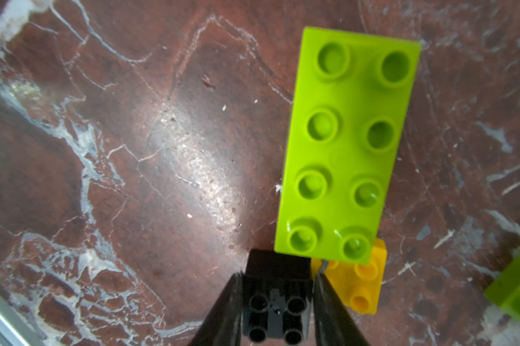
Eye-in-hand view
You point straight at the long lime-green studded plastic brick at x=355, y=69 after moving 2.0 cm right and 8.5 cm up.
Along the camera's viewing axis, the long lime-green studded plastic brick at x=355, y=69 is 5.5 cm out.
